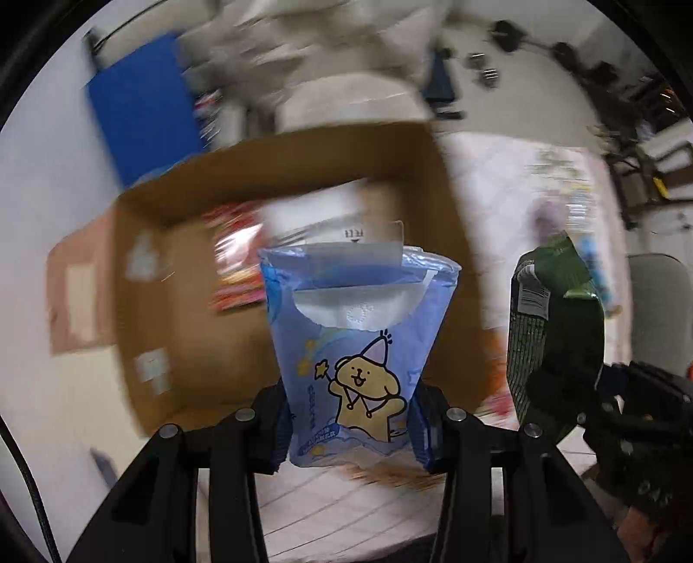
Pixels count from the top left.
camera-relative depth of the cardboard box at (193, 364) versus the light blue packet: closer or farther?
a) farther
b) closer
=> a)
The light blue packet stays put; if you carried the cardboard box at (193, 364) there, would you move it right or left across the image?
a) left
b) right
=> b)
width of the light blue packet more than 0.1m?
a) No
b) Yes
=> a)
